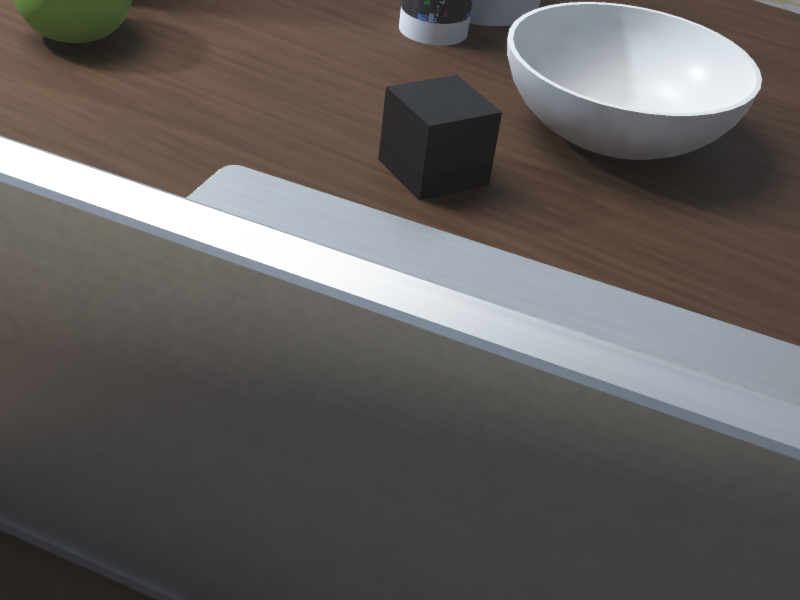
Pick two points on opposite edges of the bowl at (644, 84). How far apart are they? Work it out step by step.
True size ≈ 13.2 cm
Endpoints: (509, 62), (752, 103)
Size in pixels = √((752 − 509)² + (103 − 62)²) = 246 px
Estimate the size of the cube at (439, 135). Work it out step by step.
True size ≈ 6.7 cm
Endpoints: (433, 197), (446, 76)
Size in pixels = √((446 − 433)² + (197 − 76)²) = 122 px
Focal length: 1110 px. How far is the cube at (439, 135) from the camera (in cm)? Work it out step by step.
Depth = focal length × true size / size in pixels = 1110 × 6.7 / 122 = 61.0 cm
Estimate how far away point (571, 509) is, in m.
0.18
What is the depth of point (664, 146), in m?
0.59
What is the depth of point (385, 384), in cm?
17.4
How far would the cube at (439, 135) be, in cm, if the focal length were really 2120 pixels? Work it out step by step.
Depth = focal length × true size / size in pixels = 2120 × 6.7 / 122 = 116.4 cm
